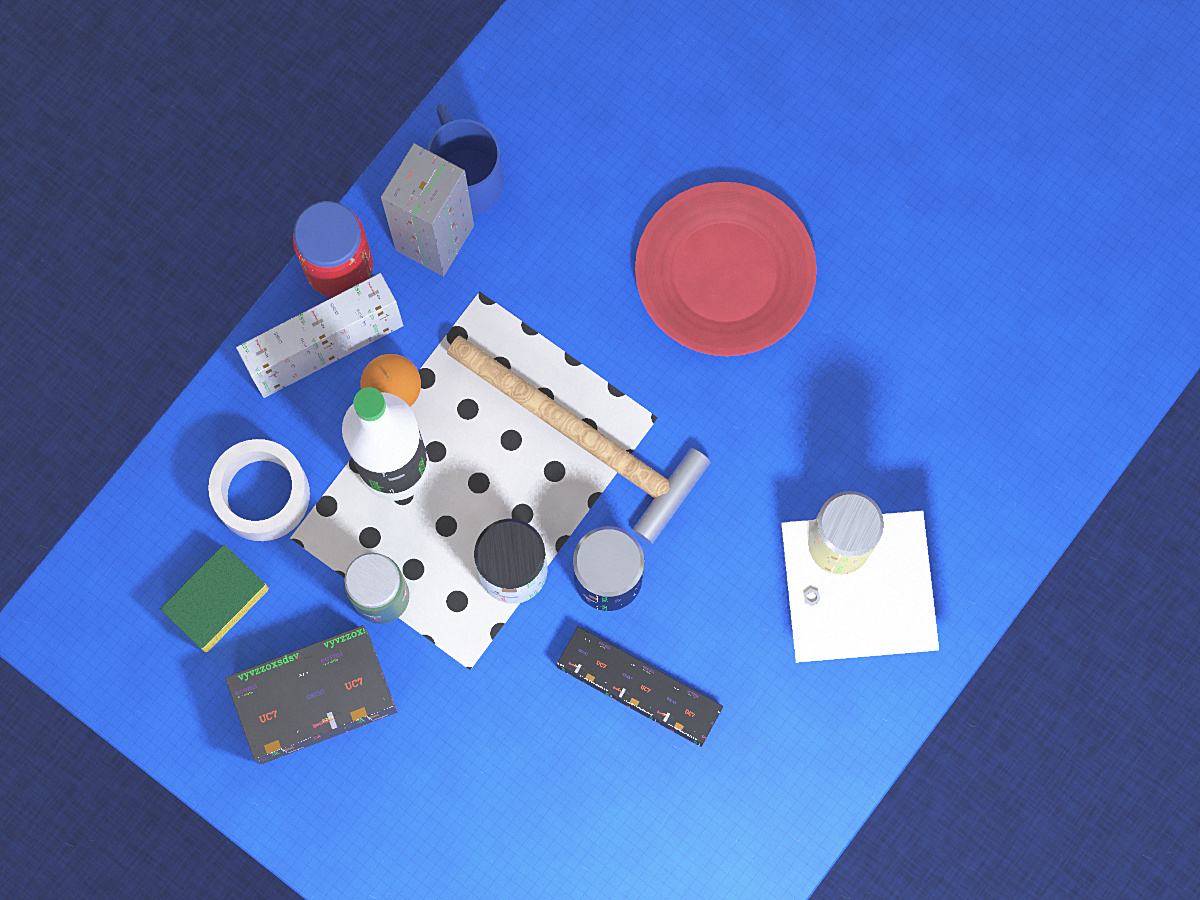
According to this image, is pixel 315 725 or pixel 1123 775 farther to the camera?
pixel 1123 775

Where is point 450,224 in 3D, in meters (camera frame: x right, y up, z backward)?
(-0.159, 0.240, -2.585)

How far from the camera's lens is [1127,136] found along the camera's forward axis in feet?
8.944

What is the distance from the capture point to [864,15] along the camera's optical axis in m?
2.757

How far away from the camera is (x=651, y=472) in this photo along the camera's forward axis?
2.619 meters

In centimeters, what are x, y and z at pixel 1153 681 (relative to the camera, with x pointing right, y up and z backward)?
(80.3, -33.6, -352.5)

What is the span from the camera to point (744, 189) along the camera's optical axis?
269.4cm

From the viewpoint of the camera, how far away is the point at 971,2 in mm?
2760

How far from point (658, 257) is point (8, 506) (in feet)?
4.360

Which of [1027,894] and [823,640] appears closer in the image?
[823,640]

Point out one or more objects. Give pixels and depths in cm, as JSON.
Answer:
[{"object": "box", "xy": [639, 686], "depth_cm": 255.9}]

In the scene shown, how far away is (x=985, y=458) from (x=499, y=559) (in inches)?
21.71

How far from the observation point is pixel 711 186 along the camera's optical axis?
2.694 metres

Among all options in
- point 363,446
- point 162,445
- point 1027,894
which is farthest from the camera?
point 1027,894

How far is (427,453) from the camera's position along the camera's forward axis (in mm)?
2648

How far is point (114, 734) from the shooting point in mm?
2584

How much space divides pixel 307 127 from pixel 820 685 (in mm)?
1500

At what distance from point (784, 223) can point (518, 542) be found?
484mm
